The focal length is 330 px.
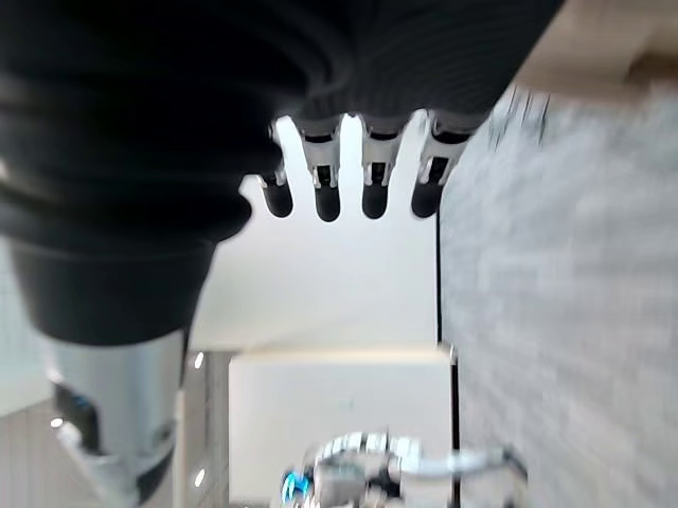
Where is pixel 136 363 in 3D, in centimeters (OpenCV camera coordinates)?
(-4.3, 2.1, 7.8)

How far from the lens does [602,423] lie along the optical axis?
105.1 centimetres

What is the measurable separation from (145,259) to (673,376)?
1193mm

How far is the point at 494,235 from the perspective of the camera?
1.842 m

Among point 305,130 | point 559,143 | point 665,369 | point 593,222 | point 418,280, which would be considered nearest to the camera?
point 305,130

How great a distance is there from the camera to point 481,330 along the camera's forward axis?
205.4cm

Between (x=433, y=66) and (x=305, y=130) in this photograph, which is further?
(x=305, y=130)

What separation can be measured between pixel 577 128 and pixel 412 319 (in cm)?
204.7

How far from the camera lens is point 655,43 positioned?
529mm

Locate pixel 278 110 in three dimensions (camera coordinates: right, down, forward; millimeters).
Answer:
(-9, -33, 68)

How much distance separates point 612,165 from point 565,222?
0.889ft

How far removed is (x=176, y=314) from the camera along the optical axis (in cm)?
8.0

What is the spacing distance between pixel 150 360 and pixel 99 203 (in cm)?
3.9

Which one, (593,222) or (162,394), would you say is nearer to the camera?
(162,394)

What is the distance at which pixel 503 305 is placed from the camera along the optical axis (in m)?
1.746

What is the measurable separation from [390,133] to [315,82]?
6.1 cm

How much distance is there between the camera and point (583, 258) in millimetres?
1139

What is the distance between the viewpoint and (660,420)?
84.3 cm

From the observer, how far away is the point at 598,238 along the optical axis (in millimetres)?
1067

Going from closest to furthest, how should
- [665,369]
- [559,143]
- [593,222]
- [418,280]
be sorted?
1. [665,369]
2. [593,222]
3. [559,143]
4. [418,280]

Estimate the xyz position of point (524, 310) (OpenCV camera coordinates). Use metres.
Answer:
(0.918, 0.179, 1.525)

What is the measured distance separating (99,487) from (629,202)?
1.282m
